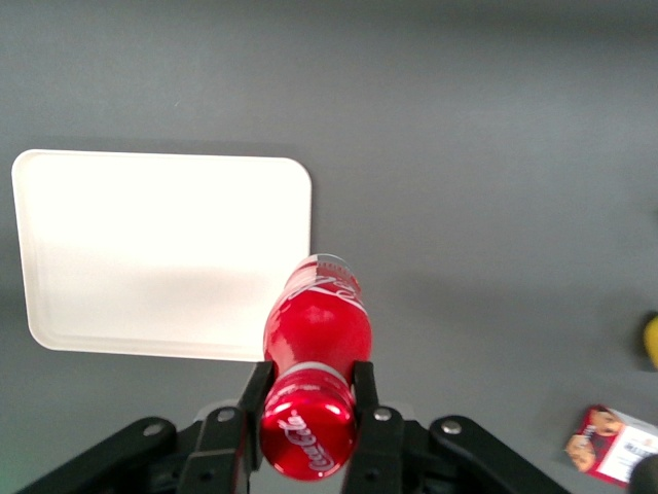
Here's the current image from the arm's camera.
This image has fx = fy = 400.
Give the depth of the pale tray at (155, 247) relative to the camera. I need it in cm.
Maybe 51.3 cm.
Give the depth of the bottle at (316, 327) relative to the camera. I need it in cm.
Maybe 16.3 cm.
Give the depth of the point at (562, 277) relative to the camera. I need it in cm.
Maybe 50.6 cm.
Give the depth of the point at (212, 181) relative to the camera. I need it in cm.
Maybe 49.6 cm.
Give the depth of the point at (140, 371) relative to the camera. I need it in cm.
Maybe 54.7 cm.
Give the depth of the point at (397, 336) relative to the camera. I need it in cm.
Maybe 52.7 cm.
